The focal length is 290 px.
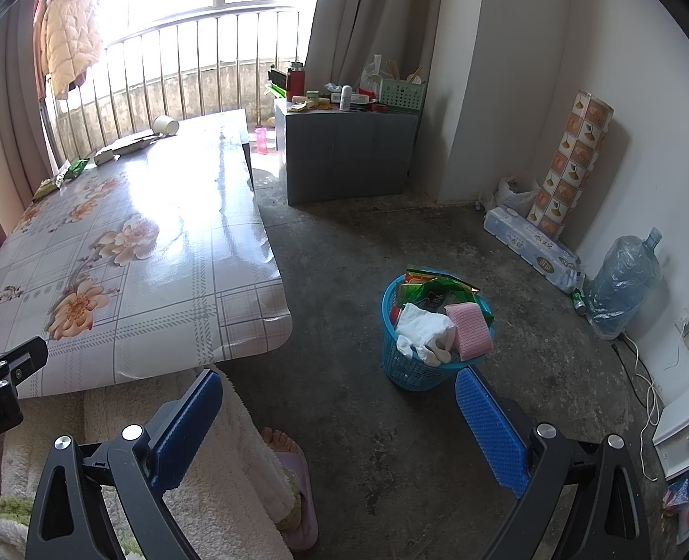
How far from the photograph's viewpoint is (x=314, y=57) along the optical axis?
3.249ft

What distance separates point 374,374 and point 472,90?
1115 millimetres

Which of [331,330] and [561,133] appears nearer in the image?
[331,330]

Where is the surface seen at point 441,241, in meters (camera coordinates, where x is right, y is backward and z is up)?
(0.383, -1.102, 0.153)

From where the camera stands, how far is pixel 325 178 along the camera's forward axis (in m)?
1.142

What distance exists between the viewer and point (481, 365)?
730 millimetres

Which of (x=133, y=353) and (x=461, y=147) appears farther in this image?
(x=461, y=147)

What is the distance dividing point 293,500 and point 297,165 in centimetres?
106.9

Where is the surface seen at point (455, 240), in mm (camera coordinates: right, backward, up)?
(450, -1115, 161)

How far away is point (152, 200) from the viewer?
0.337 meters

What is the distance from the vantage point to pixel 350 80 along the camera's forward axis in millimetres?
1114

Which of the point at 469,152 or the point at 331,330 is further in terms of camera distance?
the point at 469,152

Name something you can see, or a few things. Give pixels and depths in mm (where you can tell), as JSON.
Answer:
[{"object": "blue trash basket", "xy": [401, 367], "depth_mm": 592}, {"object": "grey cabinet", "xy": [345, 154], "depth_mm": 1083}, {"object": "water jug", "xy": [623, 281]}]

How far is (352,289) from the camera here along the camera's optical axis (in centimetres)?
88.5

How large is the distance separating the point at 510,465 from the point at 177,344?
21.9 cm

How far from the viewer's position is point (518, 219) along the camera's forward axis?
1.131m

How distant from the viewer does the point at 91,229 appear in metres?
0.290

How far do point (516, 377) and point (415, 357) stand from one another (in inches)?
17.92
